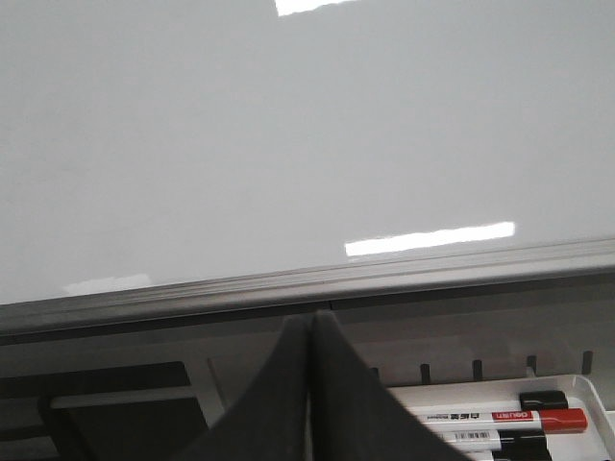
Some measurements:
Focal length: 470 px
Q1. tcp to the ledge at pixel (308, 283) along the approach axis, how far
Measure in inches.
A1. 6.5 in

